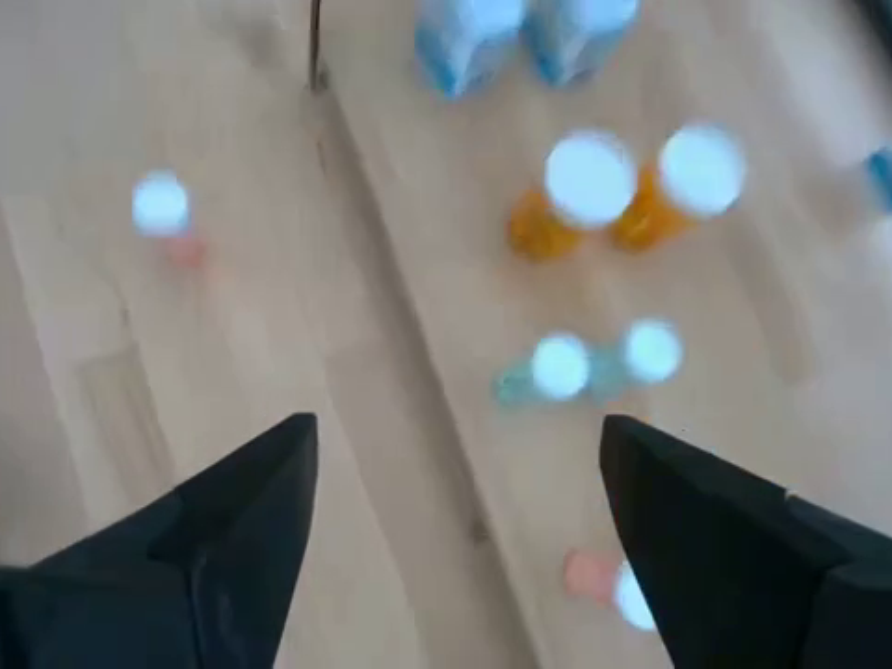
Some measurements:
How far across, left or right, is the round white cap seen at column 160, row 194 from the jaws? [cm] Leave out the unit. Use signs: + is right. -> -13.5
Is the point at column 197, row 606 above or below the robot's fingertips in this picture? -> below
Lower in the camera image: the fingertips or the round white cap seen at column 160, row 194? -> the fingertips
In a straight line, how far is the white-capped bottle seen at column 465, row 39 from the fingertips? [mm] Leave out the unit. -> 267
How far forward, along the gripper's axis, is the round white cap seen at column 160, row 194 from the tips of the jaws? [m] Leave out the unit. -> 0.207
